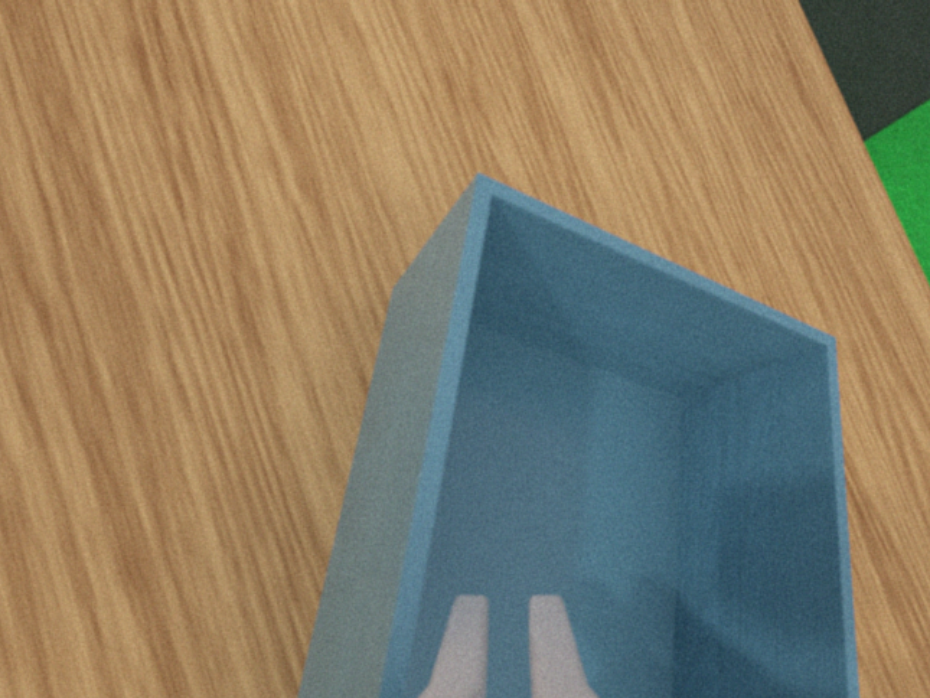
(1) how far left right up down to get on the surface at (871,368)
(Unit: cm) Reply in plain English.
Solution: Jog 18cm right and 2cm up.
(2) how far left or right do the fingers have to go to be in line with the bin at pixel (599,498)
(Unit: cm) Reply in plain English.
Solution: Probably 3cm right.
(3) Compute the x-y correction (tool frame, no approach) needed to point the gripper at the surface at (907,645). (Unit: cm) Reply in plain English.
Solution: 17cm right and 9cm down in the gripper's frame.
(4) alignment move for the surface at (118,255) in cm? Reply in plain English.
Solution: Move 10cm left and 7cm up to align with the surface at (118,255).
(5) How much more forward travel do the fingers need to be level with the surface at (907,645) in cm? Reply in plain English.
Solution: Roughly 13cm ahead of the tips.
